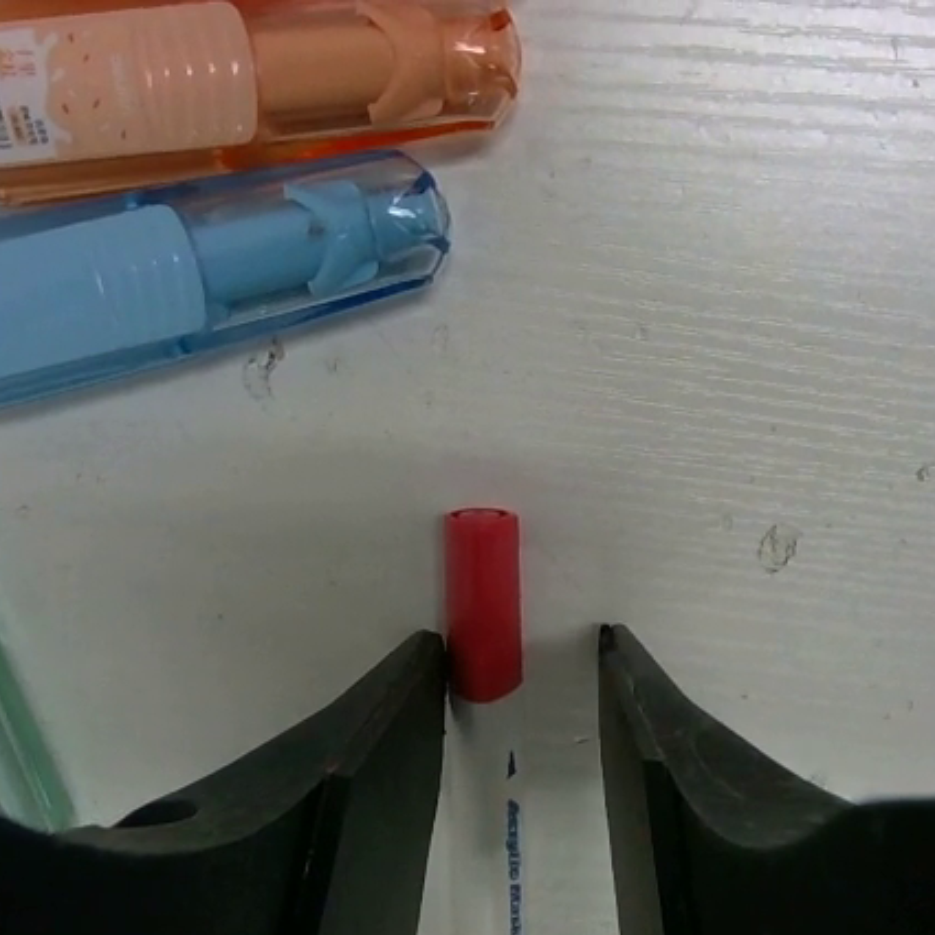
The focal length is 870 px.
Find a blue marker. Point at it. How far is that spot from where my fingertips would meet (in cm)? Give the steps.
Where the fingertips would meet: pixel (521, 646), depth ≈ 14.9 cm
Blue marker: pixel (27, 306), depth ≈ 12.7 cm
Ahead = object depth − fingertip depth = 12.7 − 14.9 = -2.2 cm
Right of the fingertips ≈ -7.2 cm
Down from the fingertips ≈ -5.3 cm
Straight-line distance = √(ahead² + right² + down²) = √((-2.2)² + (-7.2)² + (-5.3)²) = 9.2 cm
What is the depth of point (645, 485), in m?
0.144
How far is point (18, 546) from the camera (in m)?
0.150
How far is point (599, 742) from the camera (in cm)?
15.5
